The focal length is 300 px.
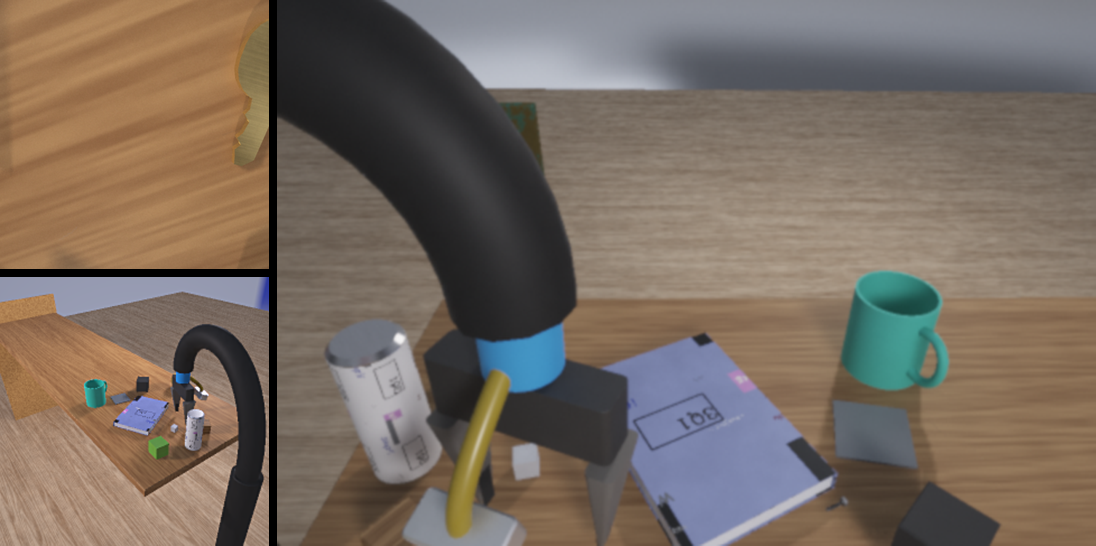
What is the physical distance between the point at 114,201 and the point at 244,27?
69mm

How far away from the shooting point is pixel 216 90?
0.091m

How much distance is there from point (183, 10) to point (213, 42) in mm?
13

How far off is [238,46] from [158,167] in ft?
0.147

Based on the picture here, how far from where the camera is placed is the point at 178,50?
0.285 feet

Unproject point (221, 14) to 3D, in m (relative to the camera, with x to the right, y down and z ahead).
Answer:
(0.025, -0.034, 0.084)

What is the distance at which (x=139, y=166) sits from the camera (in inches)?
3.90

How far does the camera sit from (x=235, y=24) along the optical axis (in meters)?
0.084

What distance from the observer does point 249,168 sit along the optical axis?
0.100 meters

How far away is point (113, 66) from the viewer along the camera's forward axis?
8.8cm

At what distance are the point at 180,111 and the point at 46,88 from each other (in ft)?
0.136

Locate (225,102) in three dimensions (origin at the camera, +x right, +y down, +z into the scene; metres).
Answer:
(0.028, -0.010, 0.092)

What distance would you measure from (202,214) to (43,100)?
66 mm

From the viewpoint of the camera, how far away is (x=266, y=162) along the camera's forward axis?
0.099 metres

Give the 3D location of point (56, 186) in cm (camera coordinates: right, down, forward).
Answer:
(-2.6, 1.7, 10.1)

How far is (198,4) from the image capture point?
8.3 cm

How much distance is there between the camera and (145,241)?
0.357 ft

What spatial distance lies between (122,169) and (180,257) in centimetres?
4.2
